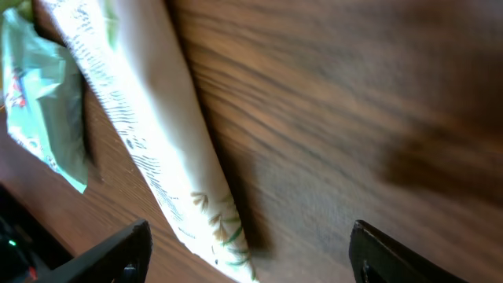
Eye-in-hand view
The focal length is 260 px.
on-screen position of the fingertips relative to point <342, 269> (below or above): above
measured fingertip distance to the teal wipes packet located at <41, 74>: 18.4cm
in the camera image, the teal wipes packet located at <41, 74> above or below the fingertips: above
